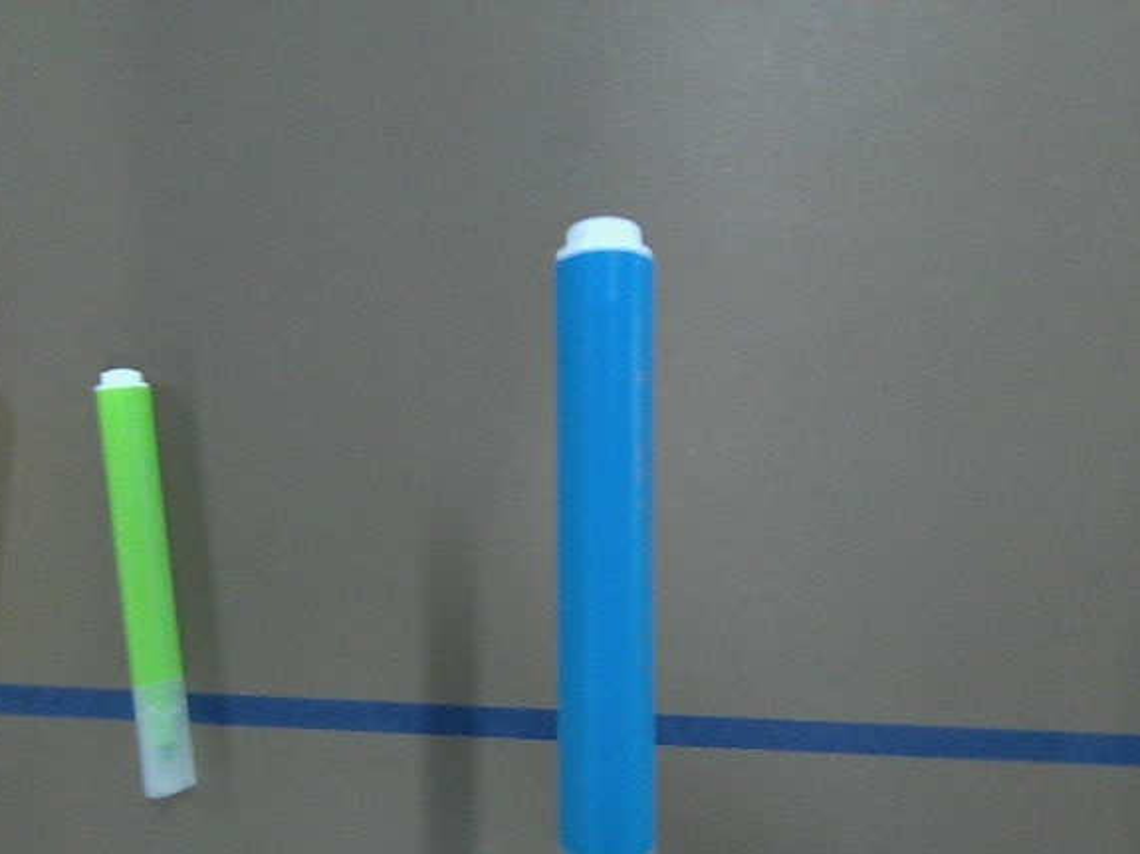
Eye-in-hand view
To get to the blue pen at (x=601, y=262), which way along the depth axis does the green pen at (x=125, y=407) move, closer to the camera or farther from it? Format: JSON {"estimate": "closer"}
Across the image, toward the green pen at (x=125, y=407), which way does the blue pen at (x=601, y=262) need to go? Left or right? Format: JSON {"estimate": "left"}
